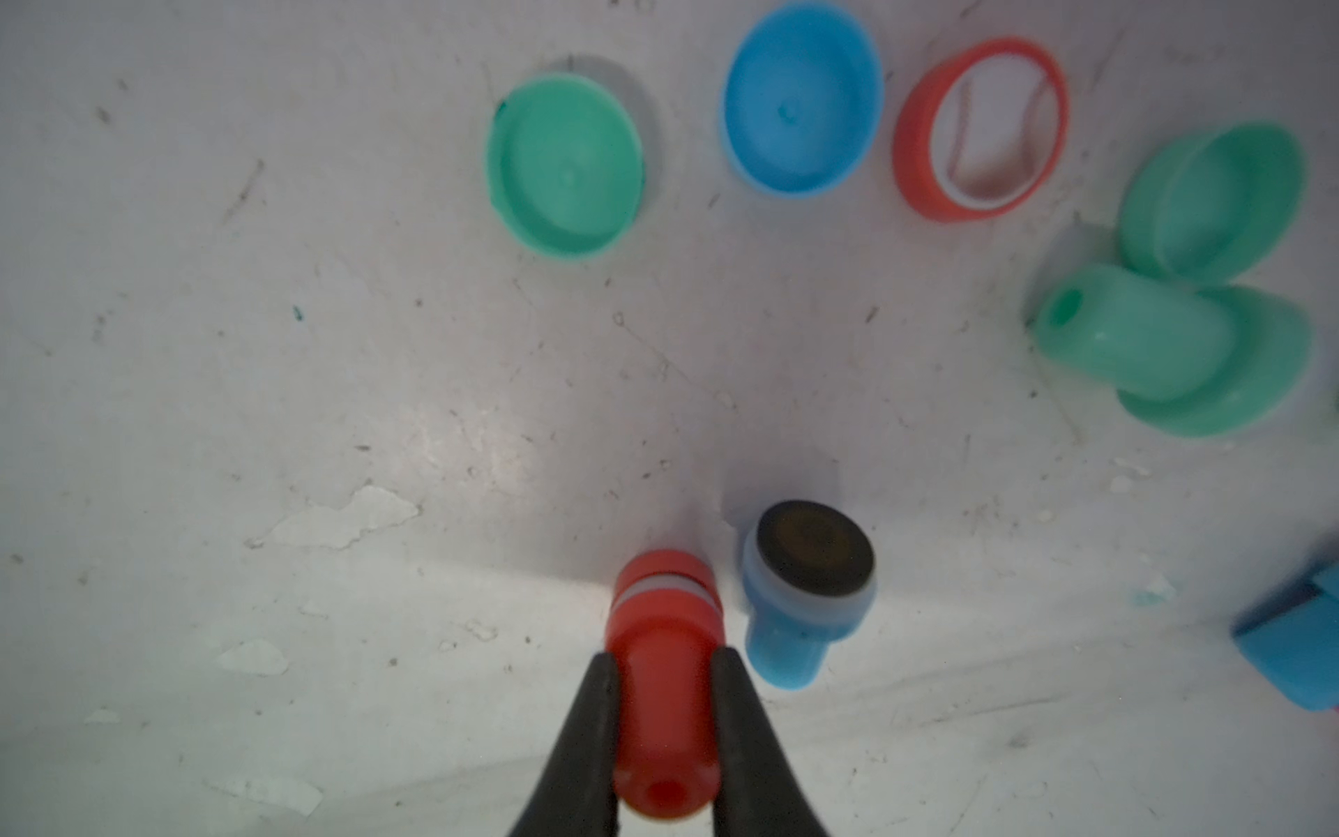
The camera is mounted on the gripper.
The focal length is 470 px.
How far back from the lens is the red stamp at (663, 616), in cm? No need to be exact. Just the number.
9
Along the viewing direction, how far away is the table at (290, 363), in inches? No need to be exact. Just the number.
4
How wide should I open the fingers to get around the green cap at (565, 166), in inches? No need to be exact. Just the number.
1
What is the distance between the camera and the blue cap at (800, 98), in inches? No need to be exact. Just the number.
3
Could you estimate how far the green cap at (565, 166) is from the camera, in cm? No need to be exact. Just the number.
8
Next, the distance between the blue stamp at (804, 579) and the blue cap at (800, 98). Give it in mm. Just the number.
83
